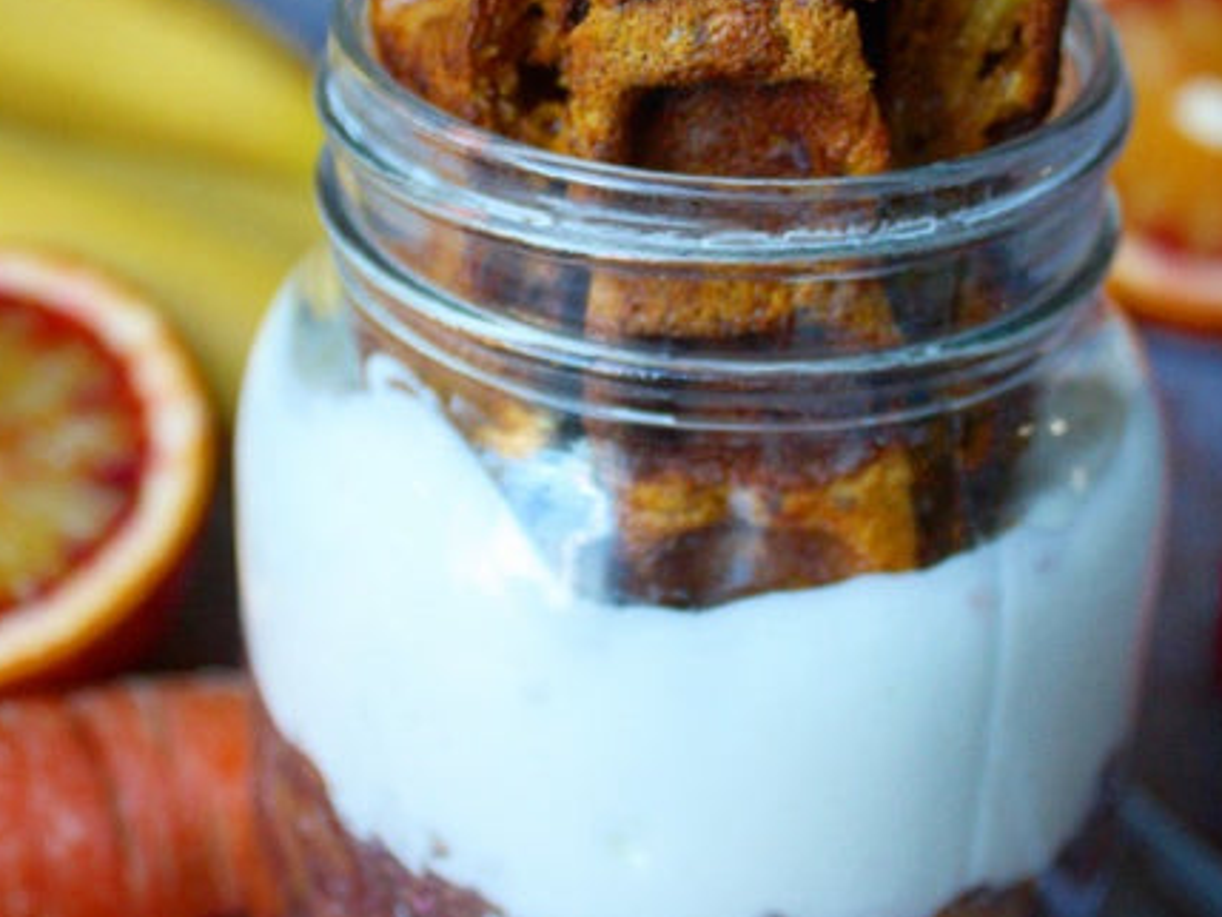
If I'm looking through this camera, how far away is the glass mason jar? roughly 33.8 cm
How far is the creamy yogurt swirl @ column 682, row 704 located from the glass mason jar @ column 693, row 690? roughly 0.2 cm
